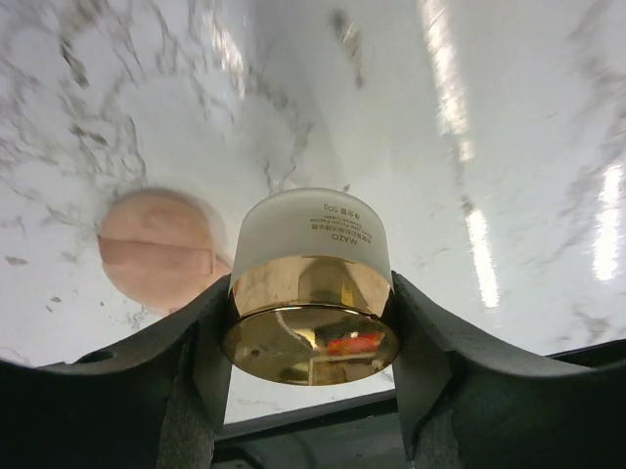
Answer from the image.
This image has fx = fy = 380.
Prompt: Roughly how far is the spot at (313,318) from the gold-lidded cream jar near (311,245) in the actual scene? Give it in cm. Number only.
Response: 2.2

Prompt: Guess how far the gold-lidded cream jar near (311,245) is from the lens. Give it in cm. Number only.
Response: 11.6

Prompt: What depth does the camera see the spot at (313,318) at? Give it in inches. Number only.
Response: 4.2

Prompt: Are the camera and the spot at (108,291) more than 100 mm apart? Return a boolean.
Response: True

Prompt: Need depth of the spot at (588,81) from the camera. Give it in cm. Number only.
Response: 15.6

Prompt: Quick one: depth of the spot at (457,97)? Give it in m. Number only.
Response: 0.160

